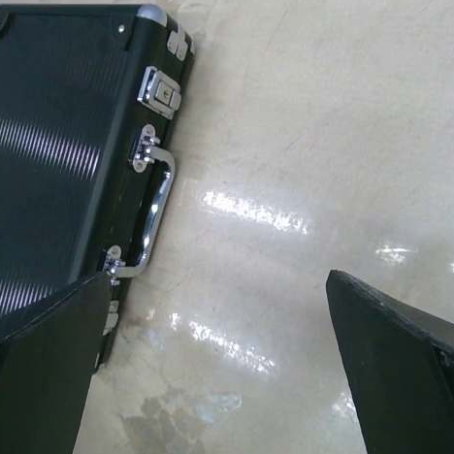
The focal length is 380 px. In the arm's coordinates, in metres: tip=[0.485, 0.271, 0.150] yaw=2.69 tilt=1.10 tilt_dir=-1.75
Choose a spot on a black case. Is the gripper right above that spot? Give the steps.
Black case: pixel (62, 175)
Spot straight below the gripper: (307, 286)
Gap right in the picture ≈ -0.168 m
Gap up in the picture ≈ 0.086 m
Picture right, in the arm's axes = (cos(yaw), sin(yaw)) = (cos(2.69), sin(2.69)) = (-0.900, 0.436)
Picture up, in the arm's axes = (-sin(yaw), cos(yaw)) = (-0.436, -0.900)
Move = gap right · picture right + gap up · picture up = -0.168 · (-0.900, 0.436) + 0.086 · (-0.436, -0.900) = (0.114, -0.151) m
Goal = tip + move = (0.485, 0.271) + (0.114, -0.151) = (0.599, 0.120) m
Length of the move = √(0.114² + (-0.151)²) = 0.189 m
Lined up (within 0.02 m)? 0.189 ≥ 0.02, so no
